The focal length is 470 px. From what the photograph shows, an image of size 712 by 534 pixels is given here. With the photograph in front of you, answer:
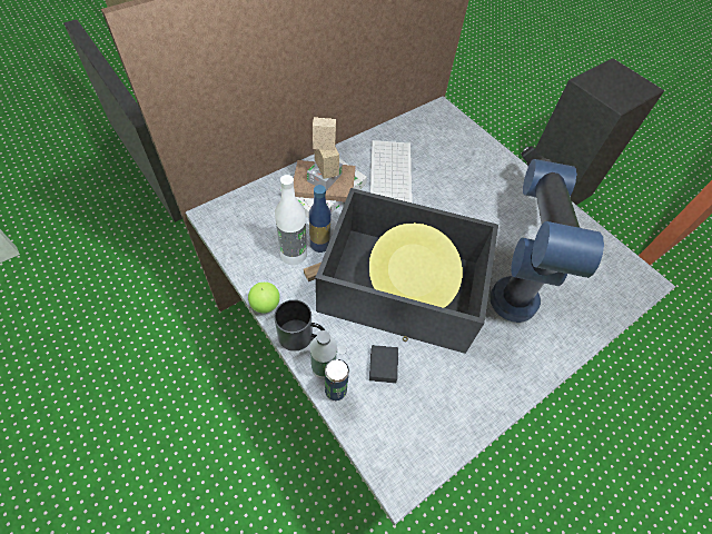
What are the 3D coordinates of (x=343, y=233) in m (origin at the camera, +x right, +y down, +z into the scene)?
(-0.034, -0.091, 1.269)

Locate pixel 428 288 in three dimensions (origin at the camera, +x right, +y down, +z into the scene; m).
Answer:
(0.188, 0.056, 1.224)

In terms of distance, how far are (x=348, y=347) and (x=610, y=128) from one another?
1.405m

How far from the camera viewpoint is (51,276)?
6.469 ft

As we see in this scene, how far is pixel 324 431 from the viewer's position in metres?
1.689

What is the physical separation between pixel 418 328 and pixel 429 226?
0.891ft

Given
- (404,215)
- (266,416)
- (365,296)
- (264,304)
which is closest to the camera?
(365,296)

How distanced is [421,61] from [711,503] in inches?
70.71

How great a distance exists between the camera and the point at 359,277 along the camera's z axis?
4.319ft

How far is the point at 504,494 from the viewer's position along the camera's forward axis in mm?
1607

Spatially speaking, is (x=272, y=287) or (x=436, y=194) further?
(x=436, y=194)

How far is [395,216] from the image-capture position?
1299 millimetres

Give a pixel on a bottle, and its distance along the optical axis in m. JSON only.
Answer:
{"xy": [322, 353], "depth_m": 1.044}

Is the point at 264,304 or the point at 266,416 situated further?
the point at 266,416

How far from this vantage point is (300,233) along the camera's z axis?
1226 millimetres

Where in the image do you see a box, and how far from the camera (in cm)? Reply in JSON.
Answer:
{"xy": [327, 162], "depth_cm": 133.0}

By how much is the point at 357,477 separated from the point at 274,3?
1434 millimetres

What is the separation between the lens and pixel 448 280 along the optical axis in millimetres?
1227

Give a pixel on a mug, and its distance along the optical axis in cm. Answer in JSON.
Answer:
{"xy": [295, 320], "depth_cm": 123.1}

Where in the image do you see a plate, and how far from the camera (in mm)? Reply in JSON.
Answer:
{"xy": [416, 265], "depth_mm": 1235}

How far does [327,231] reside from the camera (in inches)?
50.93
